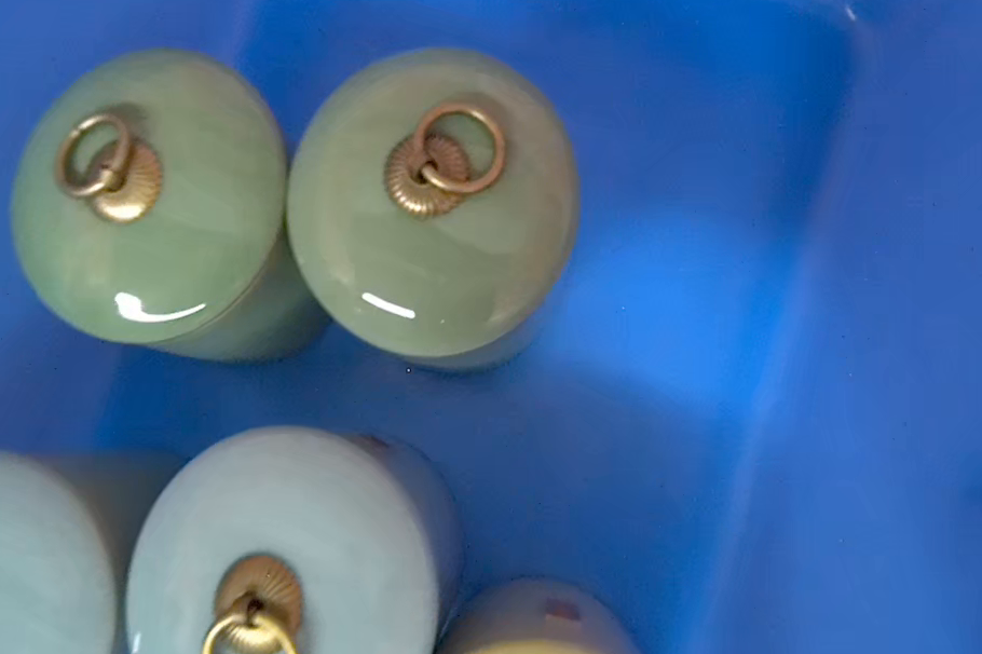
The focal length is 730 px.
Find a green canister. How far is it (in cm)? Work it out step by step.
Location: (153, 163)
Edge pixels: (16, 251), (286, 185)
Size in pixels = sqrt((286 - 16)^2 + (251 - 185)^2) = 278 px
Real size ≈ 7.9 cm
Distance = focal length * real size / size in pixels = 730 * 7.9 / 278 = 20.7 cm
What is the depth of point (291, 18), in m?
0.307
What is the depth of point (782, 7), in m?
0.283
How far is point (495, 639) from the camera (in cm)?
18.0
